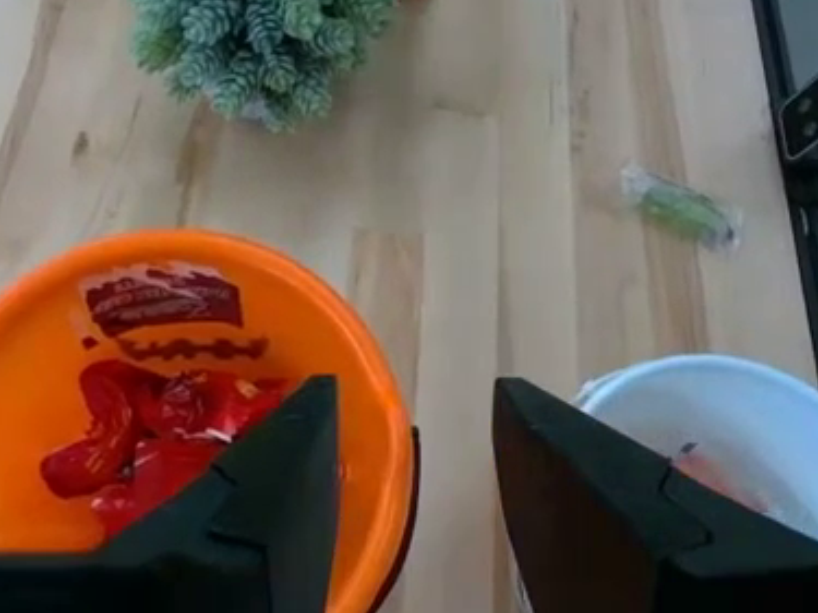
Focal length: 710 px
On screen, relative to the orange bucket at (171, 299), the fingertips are lower.
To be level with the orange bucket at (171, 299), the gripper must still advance 17.3 centimetres.
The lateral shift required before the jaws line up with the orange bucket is 8.6 centimetres to the left.
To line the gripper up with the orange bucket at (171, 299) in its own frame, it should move 8.6 centimetres to the left and 5.0 centimetres down.
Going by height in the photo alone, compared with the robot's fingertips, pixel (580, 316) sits higher.
